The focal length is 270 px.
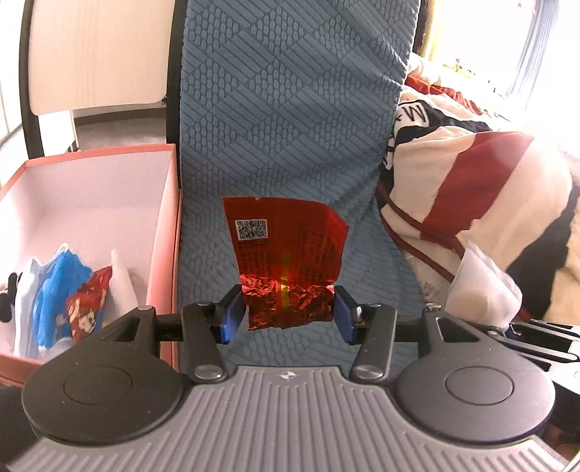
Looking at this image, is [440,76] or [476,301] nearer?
[476,301]

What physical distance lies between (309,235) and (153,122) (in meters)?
1.913

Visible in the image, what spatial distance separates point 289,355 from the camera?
29.0cm

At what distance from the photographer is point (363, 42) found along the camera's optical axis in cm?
33.3

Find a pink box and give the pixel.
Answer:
(164,232)

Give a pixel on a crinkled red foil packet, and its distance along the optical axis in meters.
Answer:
(286, 250), 0.126 meters

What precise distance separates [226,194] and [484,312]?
396 mm

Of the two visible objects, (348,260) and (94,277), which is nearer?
(94,277)

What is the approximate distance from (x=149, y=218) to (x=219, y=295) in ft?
0.611

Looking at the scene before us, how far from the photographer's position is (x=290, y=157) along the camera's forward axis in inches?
16.77

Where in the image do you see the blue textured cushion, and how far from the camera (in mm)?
[290, 108], 377 mm

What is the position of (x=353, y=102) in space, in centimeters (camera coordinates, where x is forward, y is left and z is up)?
(39.0, -10.2, 19.9)

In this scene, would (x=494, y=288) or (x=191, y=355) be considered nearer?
(x=191, y=355)

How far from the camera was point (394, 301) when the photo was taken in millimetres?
373

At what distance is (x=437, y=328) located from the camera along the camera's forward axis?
7.9 centimetres

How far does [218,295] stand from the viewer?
336mm

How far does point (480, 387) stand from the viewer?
4.5cm

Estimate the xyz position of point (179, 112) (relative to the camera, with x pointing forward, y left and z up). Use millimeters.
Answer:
(352, 161, 171)

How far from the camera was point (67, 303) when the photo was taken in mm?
198

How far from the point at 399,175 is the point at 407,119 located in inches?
4.06
